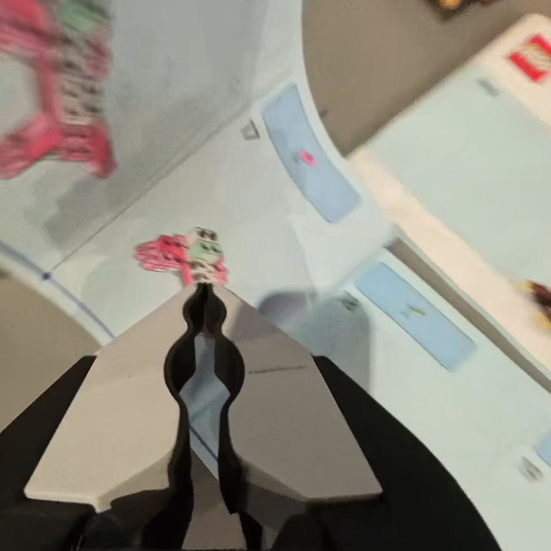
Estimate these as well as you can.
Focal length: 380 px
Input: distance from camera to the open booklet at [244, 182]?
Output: Depth: 0.189 m.
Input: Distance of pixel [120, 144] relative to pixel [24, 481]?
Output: I'd say 0.134 m.
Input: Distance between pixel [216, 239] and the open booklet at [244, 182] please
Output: Estimated: 0.032 m.
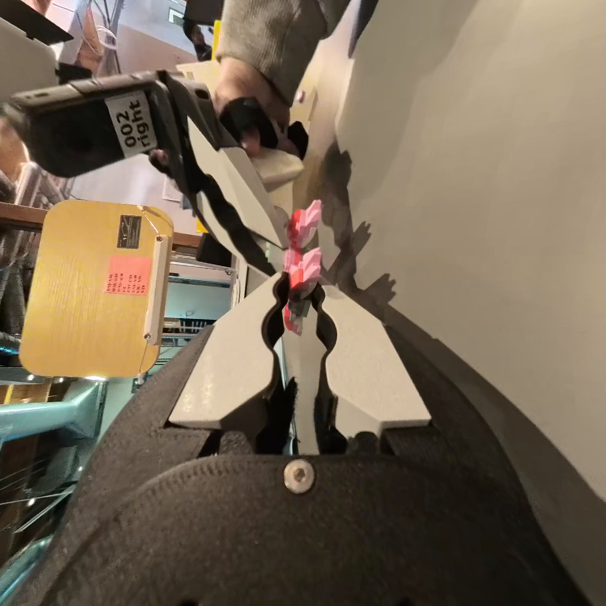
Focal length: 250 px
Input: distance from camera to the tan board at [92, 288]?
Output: Depth: 0.486 m.
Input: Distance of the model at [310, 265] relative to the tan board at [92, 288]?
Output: I'd say 0.549 m.
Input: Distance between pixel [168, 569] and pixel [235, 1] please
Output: Estimated: 0.269 m.
